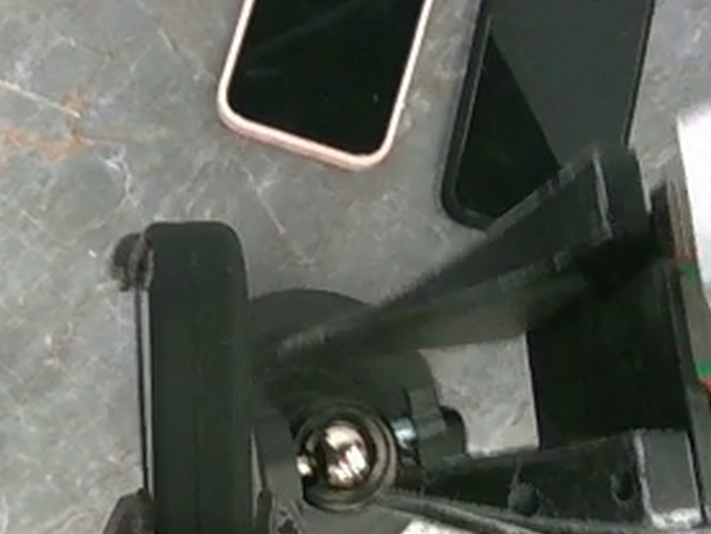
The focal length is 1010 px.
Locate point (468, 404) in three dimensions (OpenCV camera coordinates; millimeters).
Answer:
(47, 59, 436)

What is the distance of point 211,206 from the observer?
421 mm

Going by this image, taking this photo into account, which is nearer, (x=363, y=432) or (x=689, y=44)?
(x=363, y=432)

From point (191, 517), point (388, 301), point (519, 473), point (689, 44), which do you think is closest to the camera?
point (191, 517)

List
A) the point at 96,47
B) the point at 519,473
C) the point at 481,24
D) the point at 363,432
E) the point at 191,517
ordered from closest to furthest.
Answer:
the point at 191,517 → the point at 363,432 → the point at 519,473 → the point at 96,47 → the point at 481,24

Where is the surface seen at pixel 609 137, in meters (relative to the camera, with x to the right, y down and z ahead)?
(0.109, -0.055, 0.465)

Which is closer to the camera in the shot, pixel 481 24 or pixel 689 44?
pixel 481 24

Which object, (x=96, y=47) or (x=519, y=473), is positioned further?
(x=96, y=47)

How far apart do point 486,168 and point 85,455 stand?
8.18 inches

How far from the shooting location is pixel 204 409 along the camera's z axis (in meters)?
0.12

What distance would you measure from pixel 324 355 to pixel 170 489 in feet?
0.61

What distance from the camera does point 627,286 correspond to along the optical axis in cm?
25.6

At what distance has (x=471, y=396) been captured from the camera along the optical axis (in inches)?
17.21

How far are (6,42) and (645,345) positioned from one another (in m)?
0.29

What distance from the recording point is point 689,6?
49.7 cm

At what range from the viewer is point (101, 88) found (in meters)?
0.42

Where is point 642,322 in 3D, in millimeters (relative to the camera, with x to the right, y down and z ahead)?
(67, 14, 248)

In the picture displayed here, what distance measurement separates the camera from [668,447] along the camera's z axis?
224mm

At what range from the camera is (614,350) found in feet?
0.87

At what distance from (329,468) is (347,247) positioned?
0.21 m

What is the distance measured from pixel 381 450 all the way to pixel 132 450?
0.614 ft

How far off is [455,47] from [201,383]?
36.6 cm

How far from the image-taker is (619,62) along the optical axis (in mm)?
472
